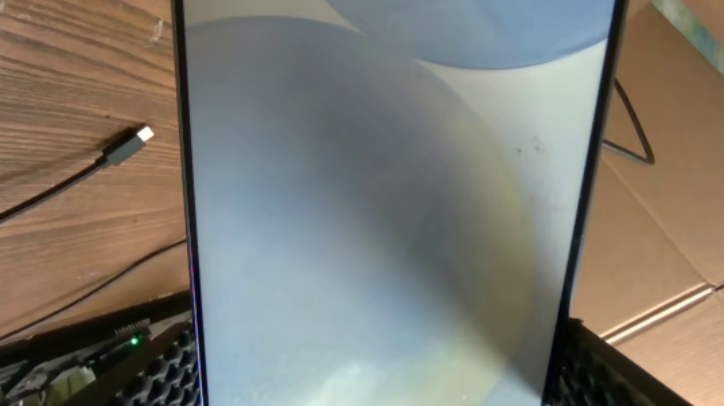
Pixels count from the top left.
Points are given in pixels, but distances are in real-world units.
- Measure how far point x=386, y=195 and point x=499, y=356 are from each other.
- approx. 4.2 centimeters
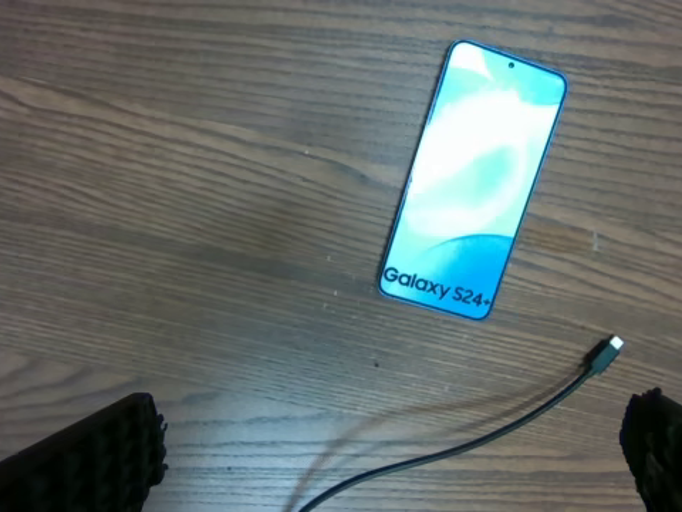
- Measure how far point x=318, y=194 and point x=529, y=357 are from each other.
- approx. 17.5 centimeters
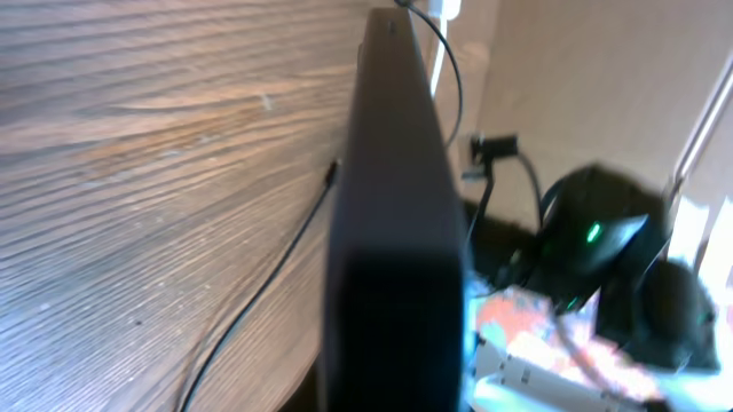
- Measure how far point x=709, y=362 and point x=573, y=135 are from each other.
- approx. 66.2 centimeters
